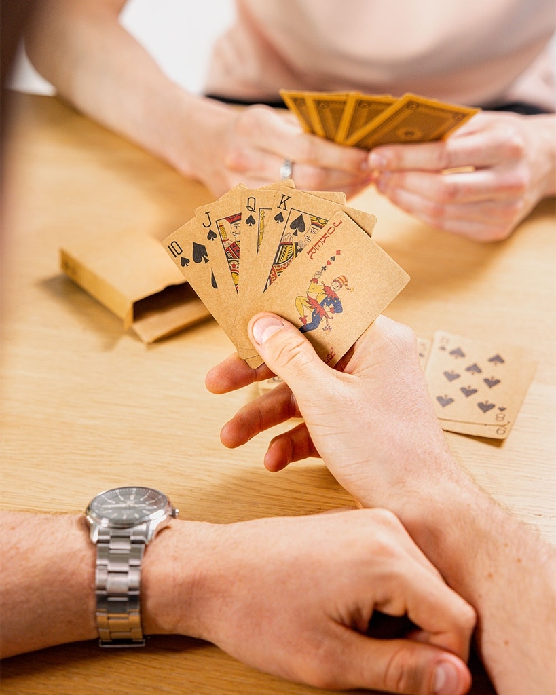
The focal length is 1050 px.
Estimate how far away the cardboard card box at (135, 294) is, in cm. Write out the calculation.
Edges: (83, 240), (182, 330)
Actual size ≈ 9.4 cm
Size in the image = √((182 - 83)² + (330 - 240)²) = 134 px
Depth = focal length · actual size / size in the image = 1050 · 9.4 / 134 = 73.7 cm
